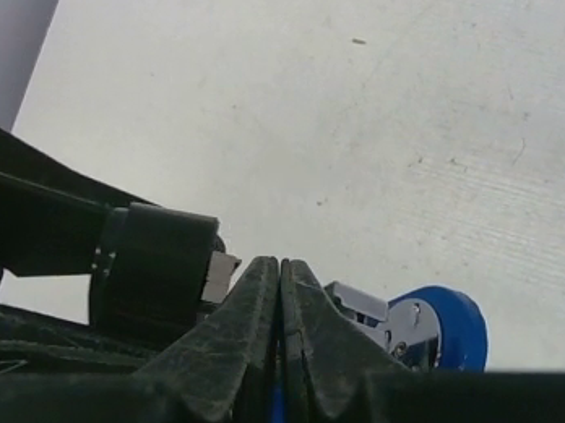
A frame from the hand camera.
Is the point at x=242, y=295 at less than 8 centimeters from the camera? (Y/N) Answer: N
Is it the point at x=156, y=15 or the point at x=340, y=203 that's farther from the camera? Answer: point at x=156, y=15
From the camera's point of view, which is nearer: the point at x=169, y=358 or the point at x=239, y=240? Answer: point at x=169, y=358
